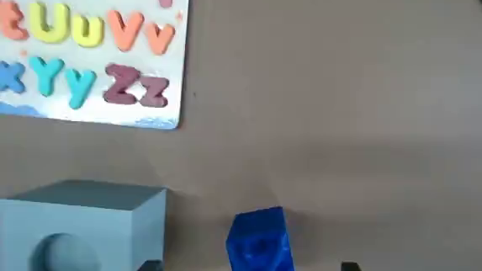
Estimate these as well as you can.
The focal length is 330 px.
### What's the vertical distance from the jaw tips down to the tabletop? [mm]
The tips are 147mm up.

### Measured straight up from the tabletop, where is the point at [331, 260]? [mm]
It's 0mm up.

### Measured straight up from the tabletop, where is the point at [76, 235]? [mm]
Its height is 77mm.

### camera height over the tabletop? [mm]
It's 296mm up.

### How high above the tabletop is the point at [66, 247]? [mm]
It's 66mm up.

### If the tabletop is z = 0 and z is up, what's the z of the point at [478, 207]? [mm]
Its height is 0mm.

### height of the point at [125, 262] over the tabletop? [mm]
Its height is 77mm.

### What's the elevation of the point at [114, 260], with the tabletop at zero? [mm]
Its height is 77mm.

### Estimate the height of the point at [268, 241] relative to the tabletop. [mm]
It's 66mm up.

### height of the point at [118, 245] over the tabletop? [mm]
It's 77mm up.

